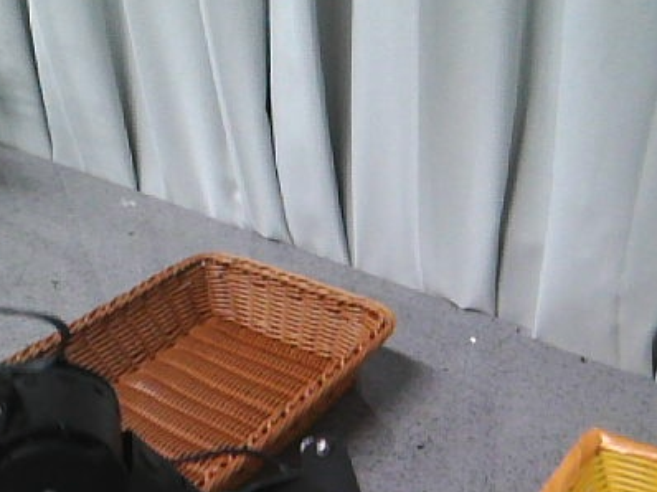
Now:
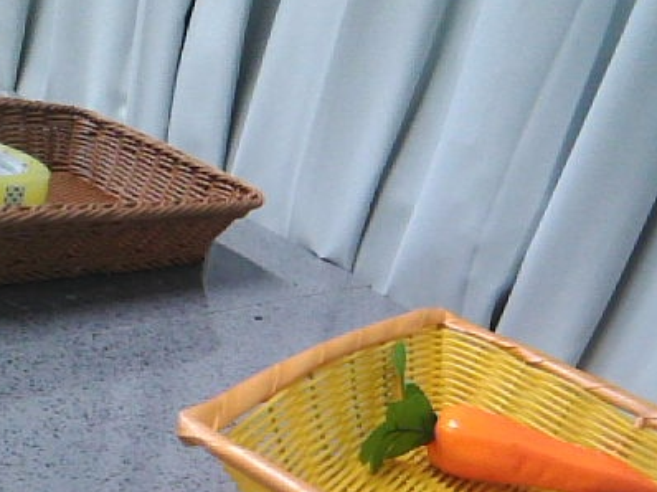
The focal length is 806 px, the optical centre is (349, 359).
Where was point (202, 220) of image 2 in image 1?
[346, 376]
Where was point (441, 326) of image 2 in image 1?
[599, 450]
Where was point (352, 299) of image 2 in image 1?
[504, 364]
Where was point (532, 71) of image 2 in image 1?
[634, 121]
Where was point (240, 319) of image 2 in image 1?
[405, 456]
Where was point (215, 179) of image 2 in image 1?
[343, 303]
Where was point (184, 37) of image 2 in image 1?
[271, 123]
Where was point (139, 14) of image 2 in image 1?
[224, 111]
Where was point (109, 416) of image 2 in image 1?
out of view
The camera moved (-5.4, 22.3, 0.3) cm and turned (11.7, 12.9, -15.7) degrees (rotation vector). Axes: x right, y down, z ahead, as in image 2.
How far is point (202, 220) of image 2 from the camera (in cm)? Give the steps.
In image 1: (346, 376)
Lens distortion: small
Without the rotation = (346, 376) rotated by (-11.7, -12.9, 15.7) degrees = (132, 518)
Parallax in y = 518 - 220 = 298 px
Pixels from centre = 518 - 359 = 159 px
Depth = (focal length · move down - pixels from centre · move ahead) / parallax = (806 · 22.3 - 159 · 0.3) / 298 = (17973.8 - 47.7) / 298 = 17926.1 / 298 = 60.2 cm
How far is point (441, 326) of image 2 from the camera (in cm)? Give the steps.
In image 1: (599, 450)
Lens distortion: small
Without the rotation = (599, 450) rotated by (-11.7, -12.9, 15.7) degrees = (363, 656)
Parallax in y = 656 - 326 = 330 px
Pixels from centre = 656 - 359 = 297 px
Depth = (focal length · move down - pixels from centre · move ahead) / parallax = (806 · 22.3 - 297 · 0.3) / 330 = (17973.8 - 89.1) / 330 = 17884.7 / 330 = 54.2 cm
